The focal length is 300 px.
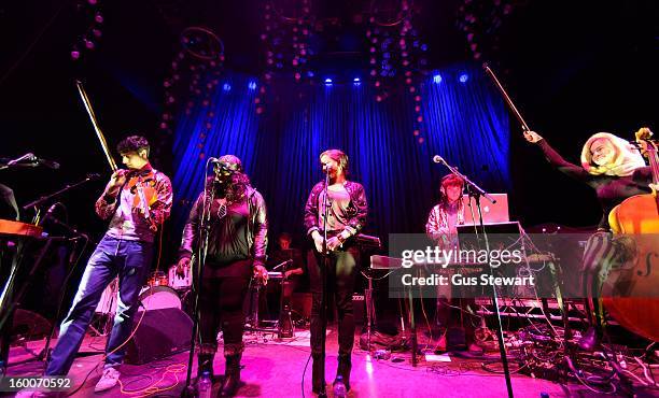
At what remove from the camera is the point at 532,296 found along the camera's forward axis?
4.90 meters

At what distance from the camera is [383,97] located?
7906 millimetres

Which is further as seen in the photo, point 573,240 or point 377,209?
point 377,209

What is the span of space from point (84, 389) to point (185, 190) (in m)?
4.96

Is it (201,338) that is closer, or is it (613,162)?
(201,338)

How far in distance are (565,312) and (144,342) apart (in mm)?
4636

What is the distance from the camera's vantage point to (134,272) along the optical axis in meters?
2.90

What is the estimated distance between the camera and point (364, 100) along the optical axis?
8.21m

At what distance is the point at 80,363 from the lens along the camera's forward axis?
3.55 meters

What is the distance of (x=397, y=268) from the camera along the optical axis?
421 centimetres

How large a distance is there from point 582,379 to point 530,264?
2.02 meters

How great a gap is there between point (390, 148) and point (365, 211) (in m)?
5.06

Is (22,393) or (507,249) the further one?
(507,249)

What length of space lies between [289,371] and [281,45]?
20.7 feet

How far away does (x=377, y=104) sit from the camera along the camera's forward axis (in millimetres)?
8055

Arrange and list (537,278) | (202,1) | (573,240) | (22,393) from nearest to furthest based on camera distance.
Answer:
(22,393)
(573,240)
(537,278)
(202,1)

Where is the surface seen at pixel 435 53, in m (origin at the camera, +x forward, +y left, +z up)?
(7.39, -2.61, 3.59)

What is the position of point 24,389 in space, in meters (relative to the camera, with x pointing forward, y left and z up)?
(2.38, 2.42, -1.52)

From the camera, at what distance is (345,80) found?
8383mm

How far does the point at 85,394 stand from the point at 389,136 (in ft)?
23.4

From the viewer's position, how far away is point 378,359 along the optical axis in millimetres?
3807

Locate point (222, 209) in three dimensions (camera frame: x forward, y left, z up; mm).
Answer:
(2857, 1019, -97)

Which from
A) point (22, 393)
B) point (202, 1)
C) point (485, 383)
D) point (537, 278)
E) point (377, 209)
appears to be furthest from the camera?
point (377, 209)
